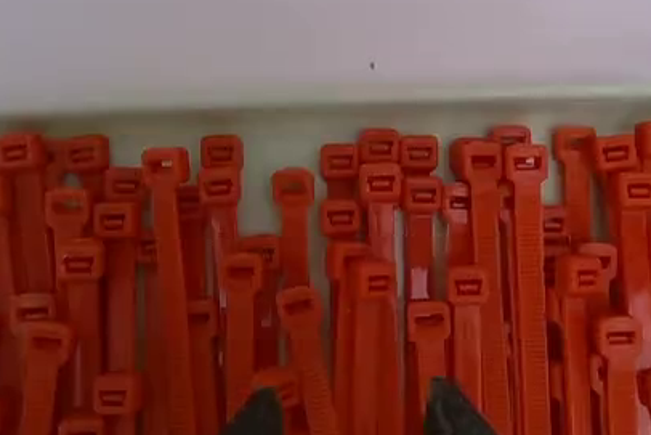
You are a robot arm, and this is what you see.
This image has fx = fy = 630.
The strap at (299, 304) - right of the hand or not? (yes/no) no
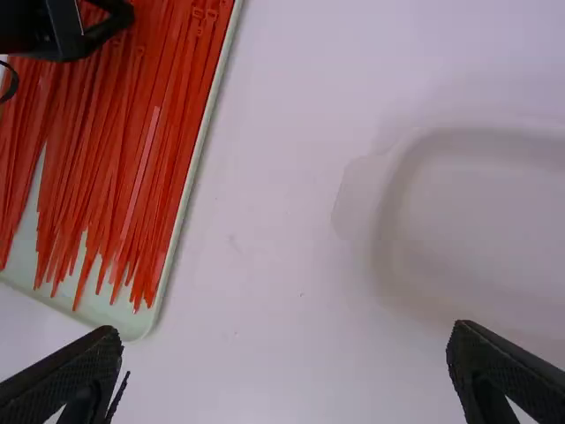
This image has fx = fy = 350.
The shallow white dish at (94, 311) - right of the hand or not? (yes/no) no
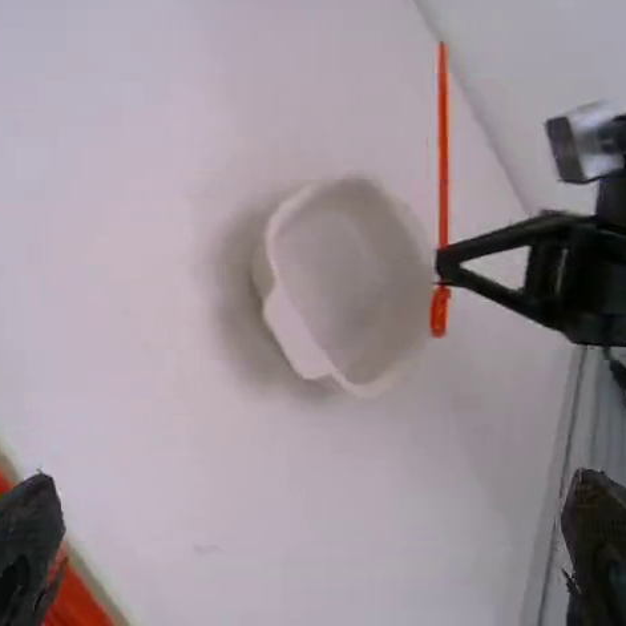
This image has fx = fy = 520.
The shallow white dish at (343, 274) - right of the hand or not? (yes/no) yes
